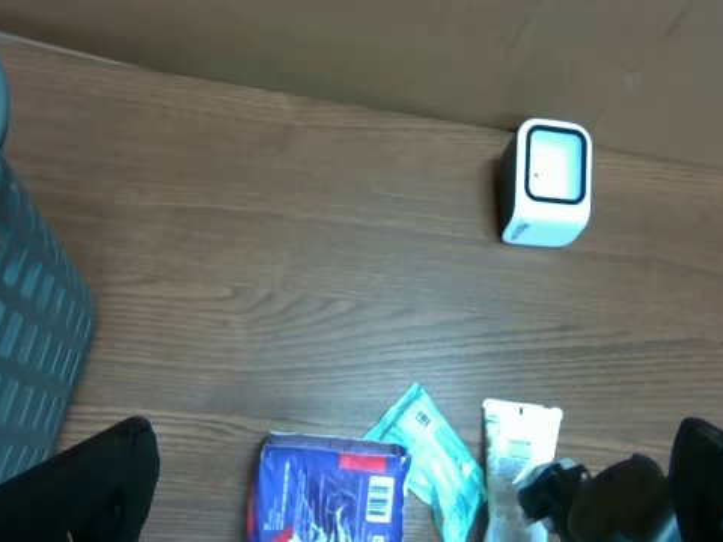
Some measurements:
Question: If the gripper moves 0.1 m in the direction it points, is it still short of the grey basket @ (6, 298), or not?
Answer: yes

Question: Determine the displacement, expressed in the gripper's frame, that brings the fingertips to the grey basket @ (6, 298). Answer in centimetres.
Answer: 23.5 to the left, then 6.7 down, then 17.8 forward

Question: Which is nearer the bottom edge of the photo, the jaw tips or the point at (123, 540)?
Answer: the point at (123, 540)

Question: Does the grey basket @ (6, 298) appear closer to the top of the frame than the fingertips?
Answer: yes

